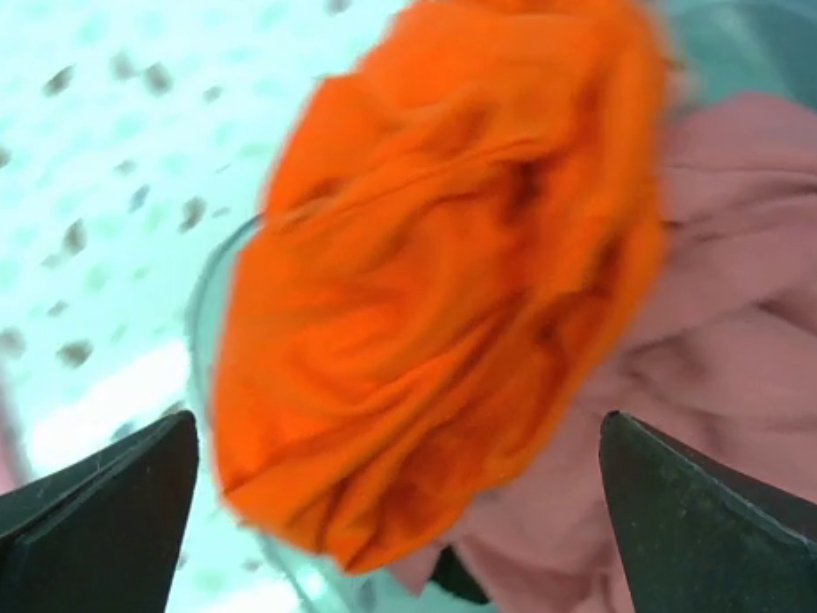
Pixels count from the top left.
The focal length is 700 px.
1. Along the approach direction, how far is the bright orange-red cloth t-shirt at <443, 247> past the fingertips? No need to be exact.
0.08 metres.
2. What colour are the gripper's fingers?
Black
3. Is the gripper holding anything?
No, its fingers are apart with nothing clearly gripped between them.
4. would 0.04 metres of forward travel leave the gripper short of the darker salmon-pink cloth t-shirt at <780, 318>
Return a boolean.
True
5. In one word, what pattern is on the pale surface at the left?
Spots
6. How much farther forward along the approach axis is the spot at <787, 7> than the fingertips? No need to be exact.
0.24 metres.
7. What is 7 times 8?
56
